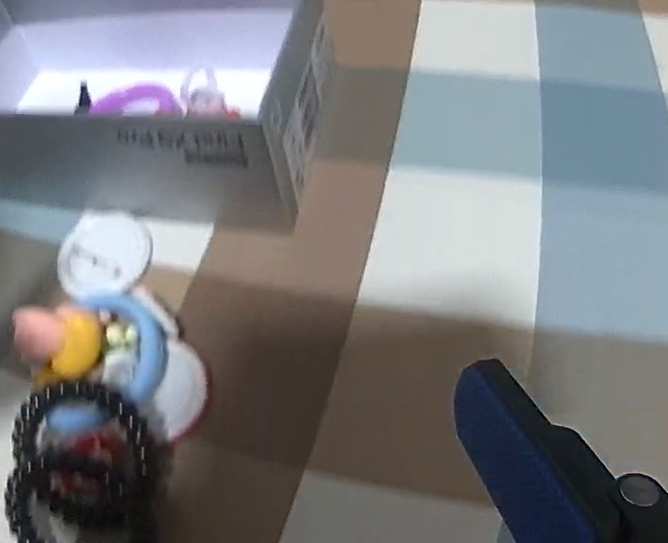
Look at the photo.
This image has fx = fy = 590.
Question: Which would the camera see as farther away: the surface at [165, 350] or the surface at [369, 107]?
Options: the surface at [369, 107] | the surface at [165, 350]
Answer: the surface at [369, 107]

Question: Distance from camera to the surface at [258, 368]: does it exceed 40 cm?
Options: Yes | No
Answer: No

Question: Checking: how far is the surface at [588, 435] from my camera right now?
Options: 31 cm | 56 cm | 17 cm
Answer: 17 cm

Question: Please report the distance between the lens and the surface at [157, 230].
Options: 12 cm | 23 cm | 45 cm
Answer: 23 cm

